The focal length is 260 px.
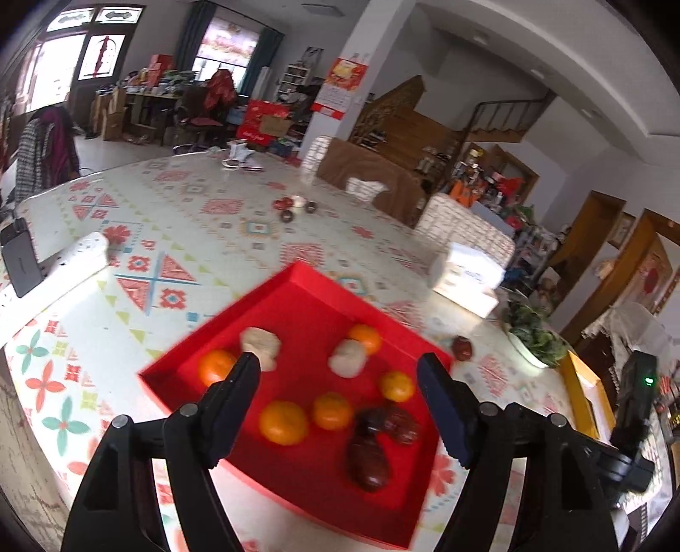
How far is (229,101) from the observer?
256.9cm

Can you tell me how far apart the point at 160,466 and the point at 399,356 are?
28.2 cm

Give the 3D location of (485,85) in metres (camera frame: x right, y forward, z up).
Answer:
(2.773, 3.248, 3.788)

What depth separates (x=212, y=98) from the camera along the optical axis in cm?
239.3

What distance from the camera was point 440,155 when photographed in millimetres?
3284

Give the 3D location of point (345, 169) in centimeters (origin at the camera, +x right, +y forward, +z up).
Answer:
(2.5, 92.4, 44.3)

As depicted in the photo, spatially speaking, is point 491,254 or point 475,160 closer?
point 491,254

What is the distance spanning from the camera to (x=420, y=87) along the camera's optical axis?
3.664m

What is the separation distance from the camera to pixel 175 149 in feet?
8.028

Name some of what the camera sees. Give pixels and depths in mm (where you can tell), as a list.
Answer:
- white tissue box (461,280): 460 mm
- red tray (297,278): 338 mm
- largest orange (283,422): 168 mm
- white power strip (80,254)
- phone (21,263)

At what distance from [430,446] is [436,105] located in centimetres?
539.3

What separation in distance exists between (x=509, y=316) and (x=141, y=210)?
760 mm

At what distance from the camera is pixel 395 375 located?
249 mm

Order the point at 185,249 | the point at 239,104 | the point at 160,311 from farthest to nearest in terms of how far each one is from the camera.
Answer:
the point at 239,104, the point at 185,249, the point at 160,311

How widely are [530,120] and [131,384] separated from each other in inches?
220.05

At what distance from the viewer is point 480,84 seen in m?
3.290

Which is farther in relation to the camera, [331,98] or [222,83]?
[222,83]

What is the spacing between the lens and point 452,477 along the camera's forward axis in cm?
20.0
